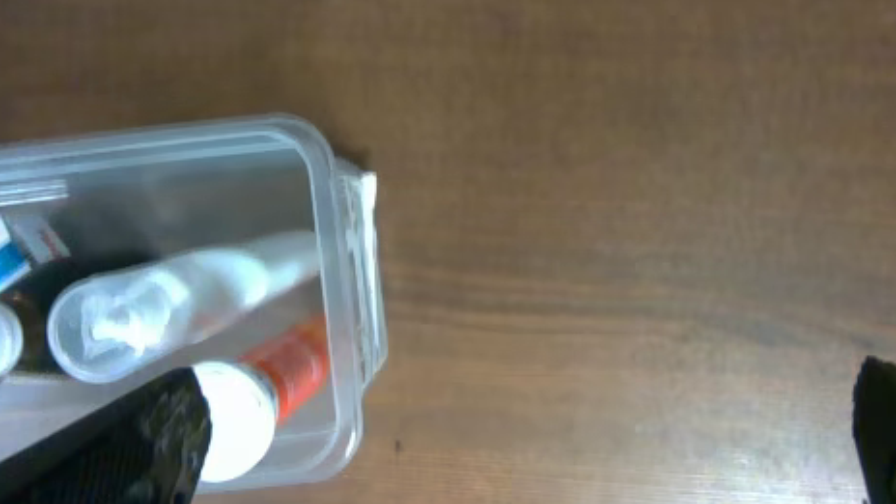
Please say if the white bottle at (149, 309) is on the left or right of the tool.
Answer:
Left.
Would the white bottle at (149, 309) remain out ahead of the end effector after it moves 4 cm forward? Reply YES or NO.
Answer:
YES.
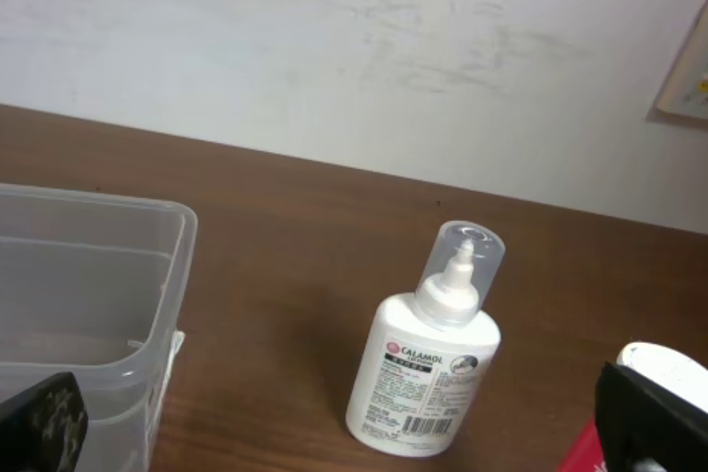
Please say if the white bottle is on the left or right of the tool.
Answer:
Right.
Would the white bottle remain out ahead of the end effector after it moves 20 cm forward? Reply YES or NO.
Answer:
NO.
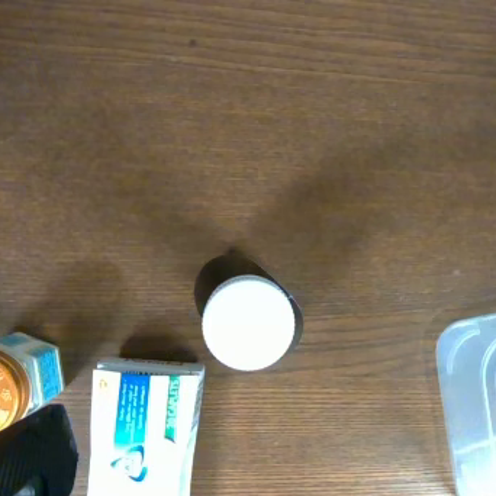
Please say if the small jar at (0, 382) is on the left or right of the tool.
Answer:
Left.
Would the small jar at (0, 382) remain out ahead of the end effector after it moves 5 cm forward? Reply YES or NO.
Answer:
YES.
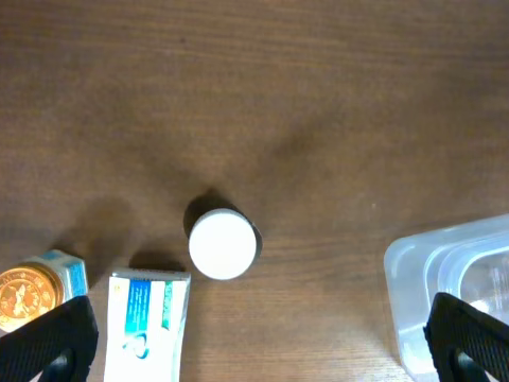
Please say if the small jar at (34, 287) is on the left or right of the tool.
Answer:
Left.
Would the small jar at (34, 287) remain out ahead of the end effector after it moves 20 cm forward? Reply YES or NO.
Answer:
NO.
